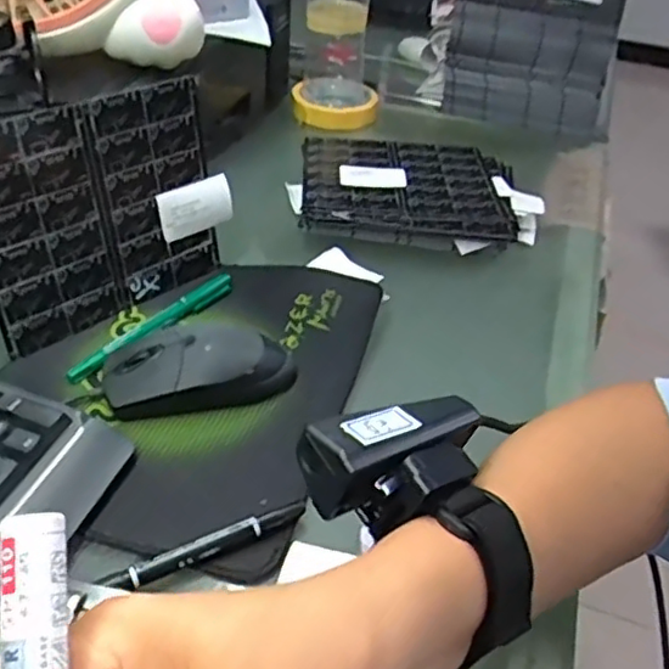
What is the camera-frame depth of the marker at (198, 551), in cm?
36.0
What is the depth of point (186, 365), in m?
0.43
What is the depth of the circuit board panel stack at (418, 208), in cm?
66.1
